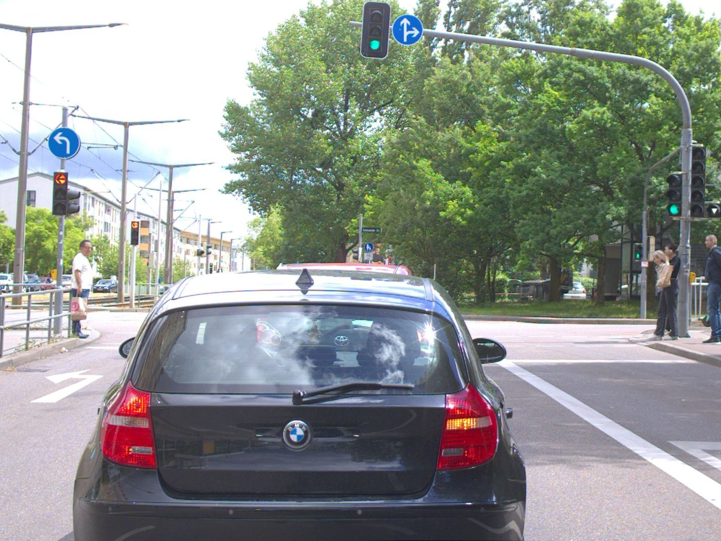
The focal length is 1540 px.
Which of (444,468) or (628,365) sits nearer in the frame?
(444,468)

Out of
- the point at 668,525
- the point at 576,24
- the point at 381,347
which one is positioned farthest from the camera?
the point at 576,24

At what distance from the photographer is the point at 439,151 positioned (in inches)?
2852

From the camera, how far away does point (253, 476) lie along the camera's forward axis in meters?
5.30

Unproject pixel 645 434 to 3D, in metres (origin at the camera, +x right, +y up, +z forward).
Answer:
(2.50, -1.44, 13.56)

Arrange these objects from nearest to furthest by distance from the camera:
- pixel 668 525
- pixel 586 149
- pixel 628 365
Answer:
pixel 668 525 → pixel 628 365 → pixel 586 149

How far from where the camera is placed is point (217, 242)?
66.4 m

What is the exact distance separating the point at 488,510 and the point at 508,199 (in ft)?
194

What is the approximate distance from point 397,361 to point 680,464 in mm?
6272

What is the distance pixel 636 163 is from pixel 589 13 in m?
6.63

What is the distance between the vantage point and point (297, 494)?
5.36 m

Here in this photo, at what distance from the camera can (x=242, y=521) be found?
5.24 m

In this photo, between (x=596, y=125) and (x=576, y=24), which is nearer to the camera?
(x=596, y=125)

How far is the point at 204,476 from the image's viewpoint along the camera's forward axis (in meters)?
5.40

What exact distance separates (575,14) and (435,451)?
65.5m

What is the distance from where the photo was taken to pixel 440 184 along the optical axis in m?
64.8

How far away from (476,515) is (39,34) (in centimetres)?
4986

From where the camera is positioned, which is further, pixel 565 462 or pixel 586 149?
pixel 586 149

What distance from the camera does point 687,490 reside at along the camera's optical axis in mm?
10197

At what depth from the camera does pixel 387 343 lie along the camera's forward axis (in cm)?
677

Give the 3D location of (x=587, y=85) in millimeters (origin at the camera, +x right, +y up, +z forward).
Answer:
(8785, 7079, 59515)

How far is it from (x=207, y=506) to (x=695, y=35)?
187 feet

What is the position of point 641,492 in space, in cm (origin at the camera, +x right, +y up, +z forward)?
(184, -144, 1011)
